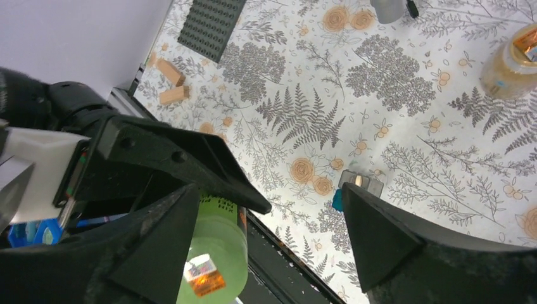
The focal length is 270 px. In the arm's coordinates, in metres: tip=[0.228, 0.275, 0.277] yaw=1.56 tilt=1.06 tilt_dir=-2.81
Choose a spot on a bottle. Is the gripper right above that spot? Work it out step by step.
Bottle: pixel (215, 272)
Spot straight below the gripper: (369, 183)
Offset right in the picture: about -0.029 m
Offset up in the picture: about -0.046 m
Picture right, in the arm's axes = (cos(yaw), sin(yaw)) = (cos(1.56), sin(1.56)) = (0.011, 1.000)
Picture up, in the arm's axes = (-sin(yaw), cos(yaw)) = (-1.000, 0.011)
Move = offset right * picture right + offset up * picture up = -0.029 * (0.011, 1.000) + (-0.046) * (-1.000, 0.011) = (0.046, -0.030) m
New position = tip + move = (0.228, 0.275) + (0.046, -0.030) = (0.274, 0.245) m
Distance to move = sqrt(0.046^2 + (-0.030)^2) = 0.055 m
Lined up (within 0.02 m)? 0.055 >= 0.02, so no
